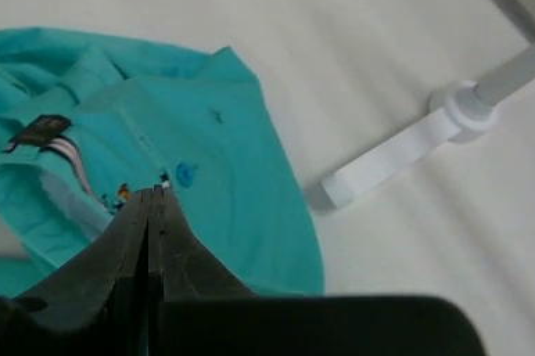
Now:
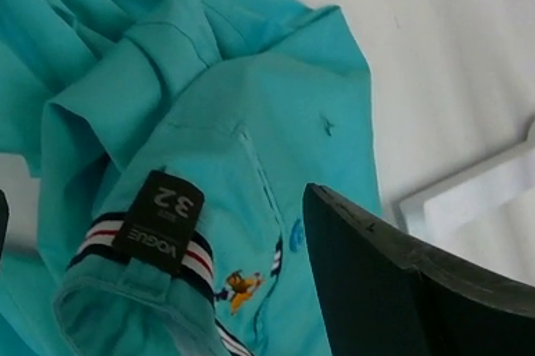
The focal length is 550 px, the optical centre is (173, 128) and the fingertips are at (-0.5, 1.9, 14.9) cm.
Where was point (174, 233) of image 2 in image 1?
[45, 133]
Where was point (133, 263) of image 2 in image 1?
[18, 148]
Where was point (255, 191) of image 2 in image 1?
[130, 136]
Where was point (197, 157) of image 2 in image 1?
[77, 112]
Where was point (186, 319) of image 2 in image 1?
[49, 168]
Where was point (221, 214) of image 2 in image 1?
[93, 138]
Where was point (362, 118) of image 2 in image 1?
[255, 112]
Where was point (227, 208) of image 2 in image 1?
[103, 139]
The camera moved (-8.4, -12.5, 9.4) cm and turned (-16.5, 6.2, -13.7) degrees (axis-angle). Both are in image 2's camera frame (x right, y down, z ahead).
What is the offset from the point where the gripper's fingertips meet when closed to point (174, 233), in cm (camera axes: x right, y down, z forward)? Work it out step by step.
Same point in image 1: (45, 133)
Lens distortion: small
With the camera's turn undone = (45, 133) rotated by (16.5, -6.2, 13.7) degrees = (-5, -72)
Parallax in y = -72 - 233 = -305 px
Pixels from centre = -72 - 128 = -200 px
Depth = (focal length * move down - pixels from centre * move ahead) / parallax = (550 * (-12.5) - (-200) * 9.4) / (-305) = (-6875 - (-1880)) / (-305) = -4995 / (-305) = 16.4 cm
Right of the camera = (x - centre x) * depth / focal length = (174 - 173) * 16.4 / 550 = 0.0 cm
Down from the camera = (y - centre y) * depth / focal length = (233 - 128) * 16.4 / 550 = 3.1 cm
From the fingertips = (right, down, depth) - fingertips = (0.0, 3.1, 16.4) - (-0.5, 1.9, 14.9) = (0.5, 1.2, 1.5) cm
Between the fingers? no
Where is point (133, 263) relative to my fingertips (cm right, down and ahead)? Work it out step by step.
Same point in image 1: (18, 148)
Lens distortion: small
With the camera's turn undone = (18, 148) rotated by (16.5, -6.2, 13.7) degrees = (-37, -63)
Parallax in y = -63 - 263 = -326 px
Pixels from centre = -63 - 128 = -191 px
Depth = (focal length * move down - pixels from centre * move ahead) / parallax = (550 * (-12.5) - (-191) * 9.4) / (-326) = (-6875 - (-1795.4)) / (-326) = -5079.6 / (-326) = 15.6 cm
Right of the camera = (x - centre x) * depth / focal length = (133 - 173) * 15.6 / 550 = -1.1 cm
Down from the camera = (y - centre y) * depth / focal length = (263 - 128) * 15.6 / 550 = 3.8 cm
From the fingertips = (right, down, depth) - fingertips = (-1.1, 3.8, 15.6) - (-0.5, 1.9, 14.9) = (-0.6, 1.9, 0.7) cm
Between the fingers? maybe
